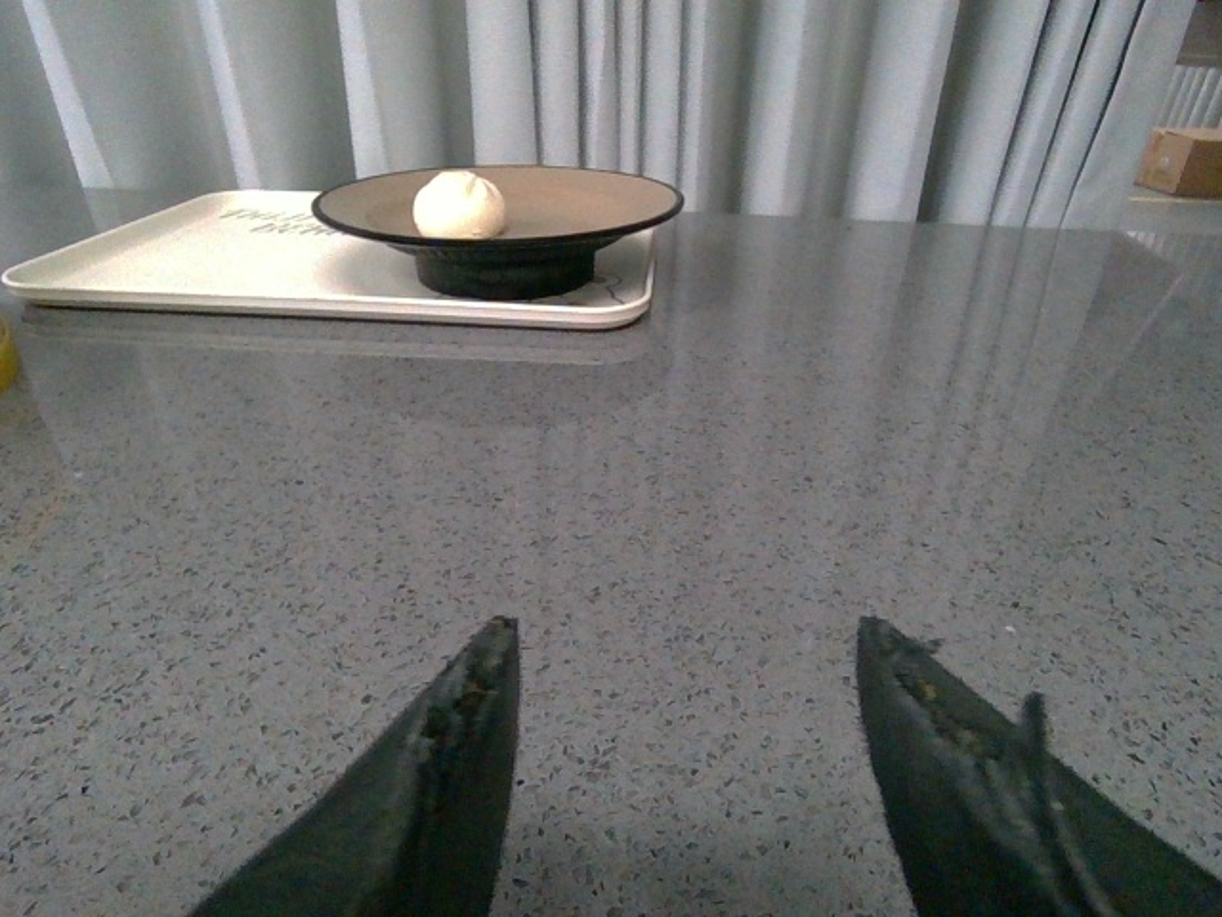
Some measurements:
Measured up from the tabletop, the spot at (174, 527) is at 0 cm.
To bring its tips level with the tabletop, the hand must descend 8 cm.
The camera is 14 cm above the tabletop.
